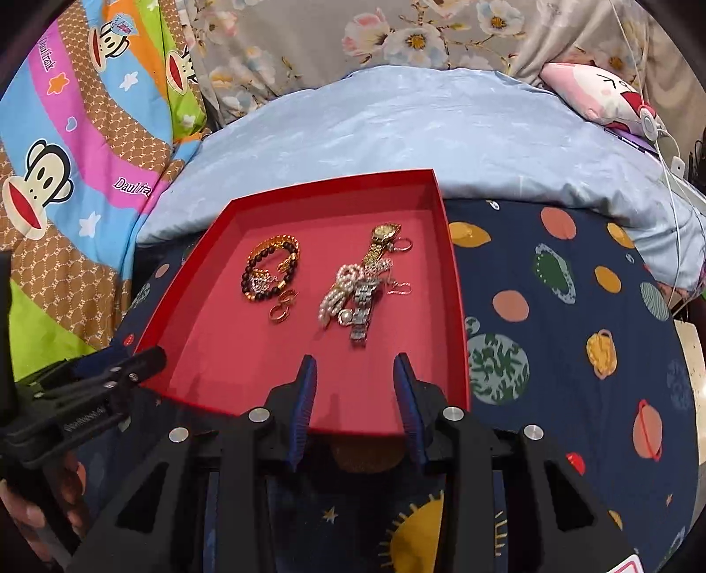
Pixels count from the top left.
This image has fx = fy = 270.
Of the two, the gold watch at pixel (382, 240) and the planet-print bedsheet at pixel (574, 331), the one nearest the camera is the planet-print bedsheet.
Comparing how far the point at (250, 144) and the point at (354, 496) are from the camera, the nearer is the point at (354, 496).
The gold watch at pixel (382, 240) and the planet-print bedsheet at pixel (574, 331) sit about 18.4 cm from each other.
The point at (180, 422) sits 17.7 cm from the camera.
From where the picture was taken, the point at (220, 280) is about 27.8 cm away.
Depth comparison of the point at (447, 153) and the point at (242, 291): the farther is the point at (447, 153).
